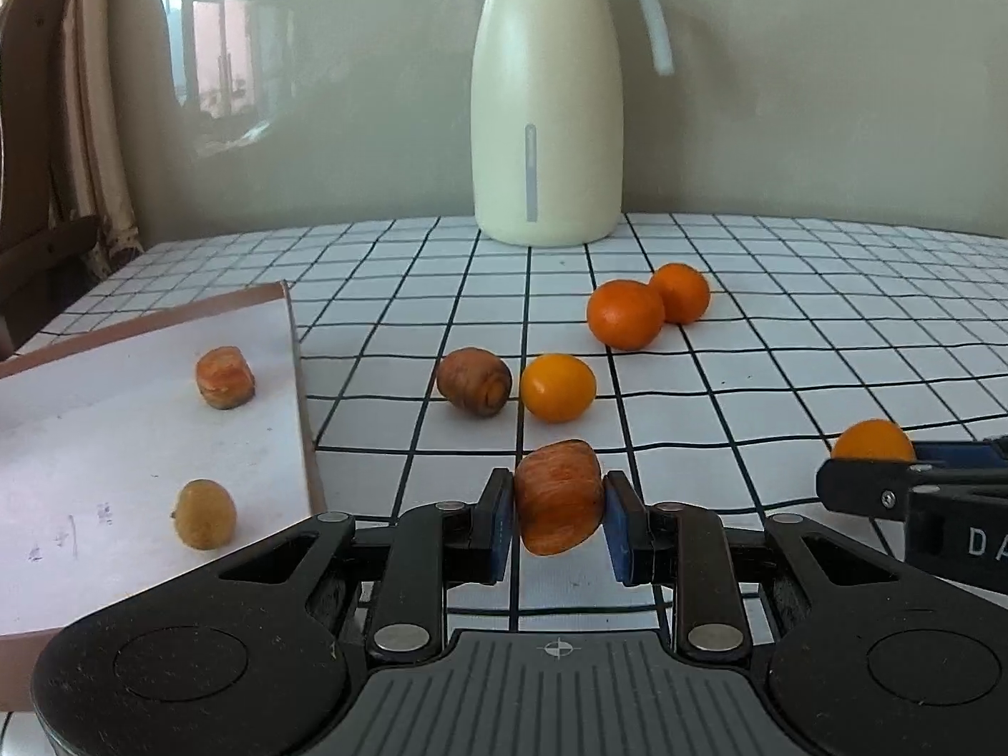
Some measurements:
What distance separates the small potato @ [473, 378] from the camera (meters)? 0.233 m
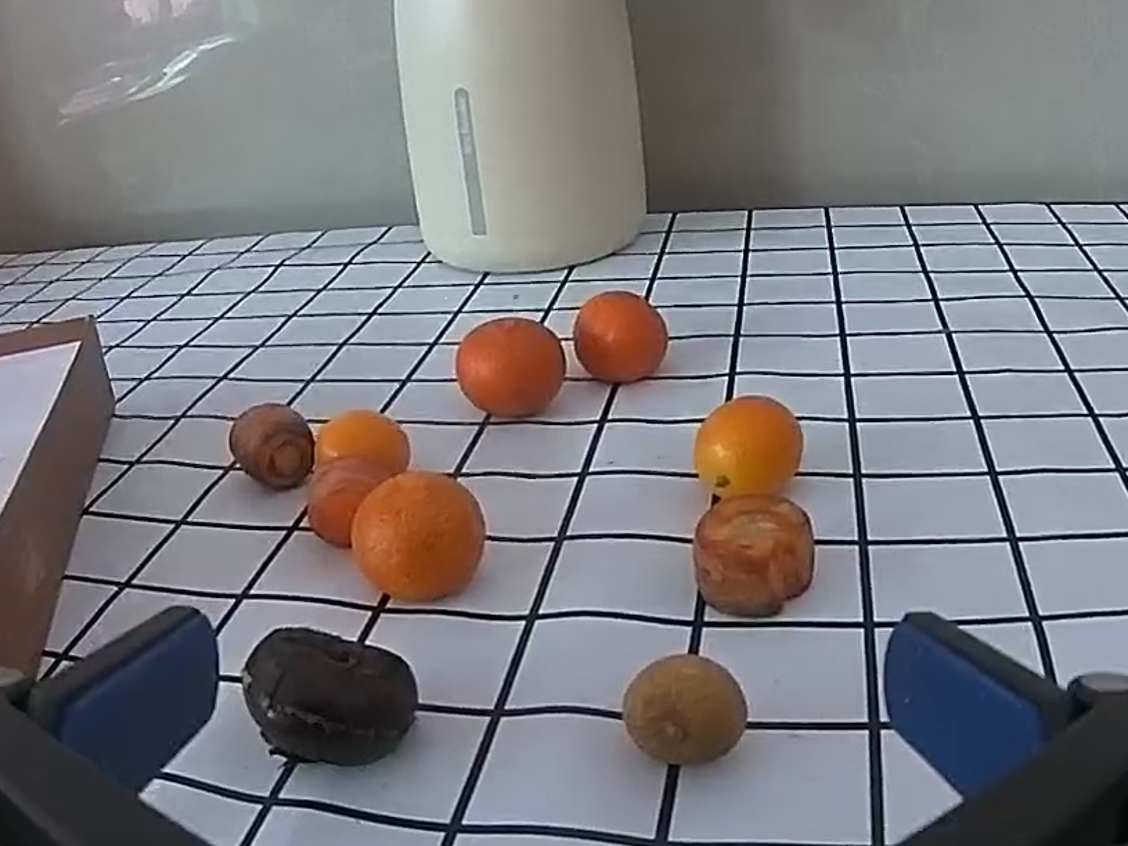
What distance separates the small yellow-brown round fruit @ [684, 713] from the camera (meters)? 0.218 m
